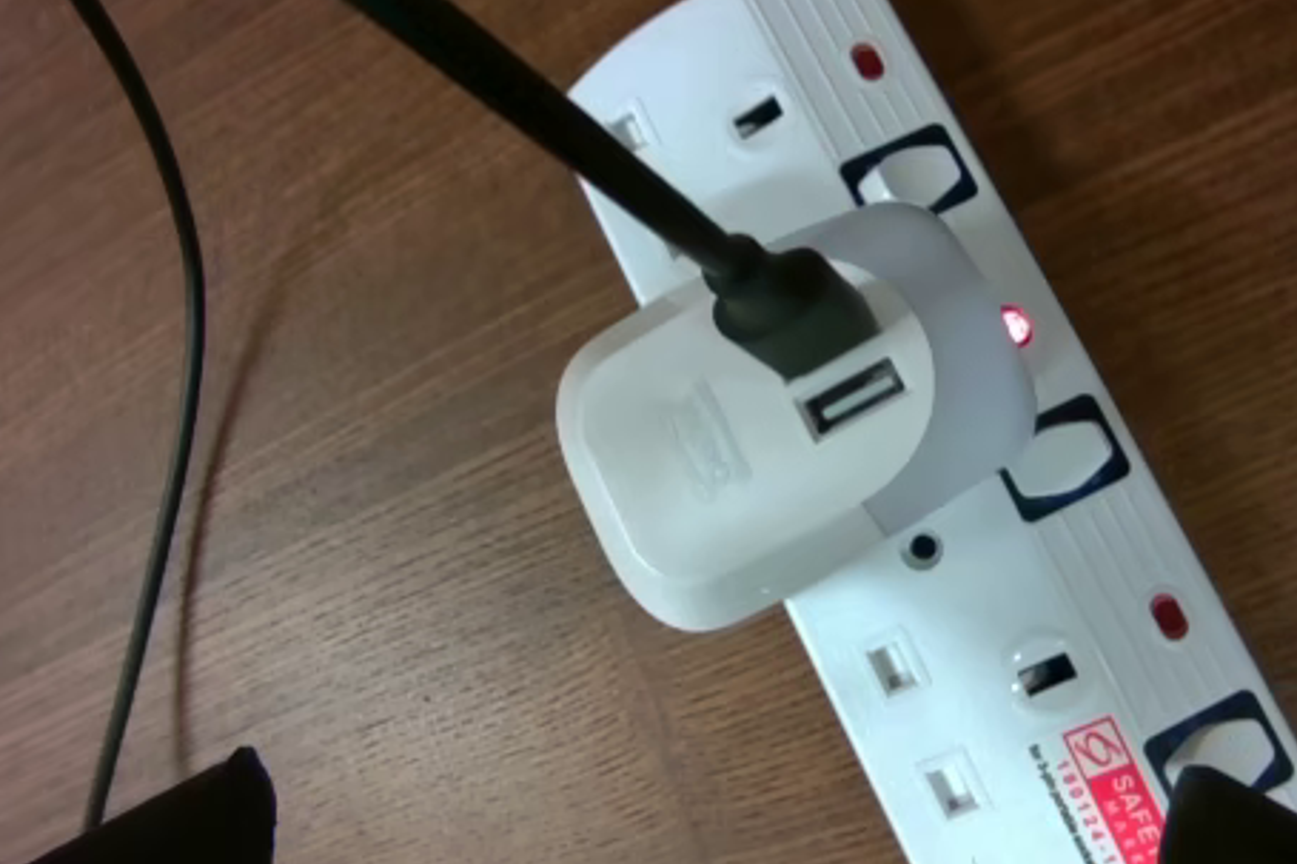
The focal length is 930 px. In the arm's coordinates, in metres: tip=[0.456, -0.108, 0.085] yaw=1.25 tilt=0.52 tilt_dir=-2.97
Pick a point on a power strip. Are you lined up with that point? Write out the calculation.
Power strip: at (1027, 654)
Where the gripper would land: (823, 681)
Offset right in the image: about 0.034 m
Offset up in the image: about 0.006 m
Image right, in the arm's axes = (cos(yaw), sin(yaw)) = (cos(1.25), sin(1.25)) = (0.315, 0.949)
Image up, in the arm's axes = (-sin(yaw), cos(yaw)) = (-0.949, 0.315)
Move = offset right * image right + offset up * image up = 0.034 * (0.315, 0.949) + 0.006 * (-0.949, 0.315) = (0.005, 0.034) m
Target = tip + move = (0.456, -0.108) + (0.005, 0.034) = (0.461, -0.074) m
Distance to move = sqrt(0.005^2 + 0.034^2) = 0.034 m
Lined up (within 0.02 m)? 0.034 >= 0.02, so no
